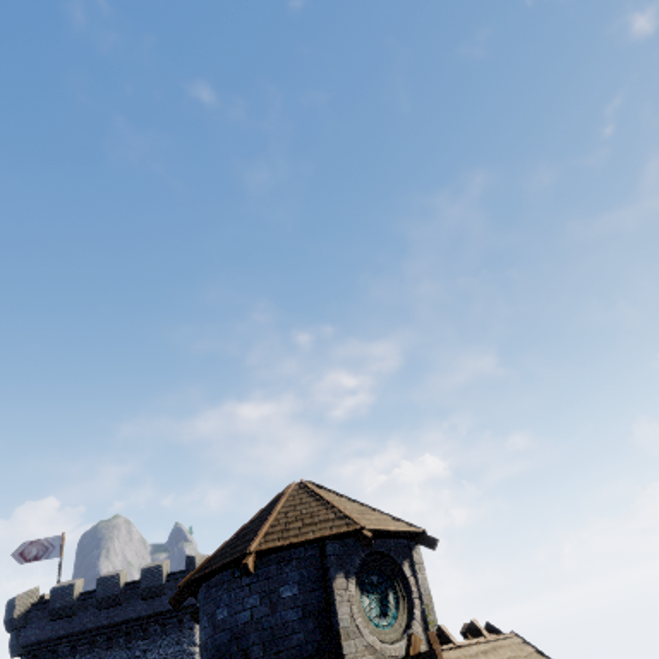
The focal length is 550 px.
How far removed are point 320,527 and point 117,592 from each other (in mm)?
28355

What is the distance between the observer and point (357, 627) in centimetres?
1163

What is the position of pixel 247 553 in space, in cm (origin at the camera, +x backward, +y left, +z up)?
(-1204, 160, -490)

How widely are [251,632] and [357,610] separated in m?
2.23

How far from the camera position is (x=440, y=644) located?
1056 centimetres

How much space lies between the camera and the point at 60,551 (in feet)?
128

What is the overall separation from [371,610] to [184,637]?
27148 millimetres

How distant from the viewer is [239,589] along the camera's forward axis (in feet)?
40.5

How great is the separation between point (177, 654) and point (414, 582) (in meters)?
26.8

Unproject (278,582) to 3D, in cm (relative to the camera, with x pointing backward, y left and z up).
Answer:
(-1201, 96, -556)

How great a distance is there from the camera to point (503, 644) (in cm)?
1093

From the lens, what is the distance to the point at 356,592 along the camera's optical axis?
12.3 meters

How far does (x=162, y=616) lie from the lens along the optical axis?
115 ft

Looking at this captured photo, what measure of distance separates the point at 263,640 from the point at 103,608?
28.5 metres

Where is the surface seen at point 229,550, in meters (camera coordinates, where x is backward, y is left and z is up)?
(-13.56, 2.24, -5.40)

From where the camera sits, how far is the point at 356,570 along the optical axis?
12.4 m

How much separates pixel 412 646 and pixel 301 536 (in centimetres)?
332

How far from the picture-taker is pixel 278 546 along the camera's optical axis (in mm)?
12132
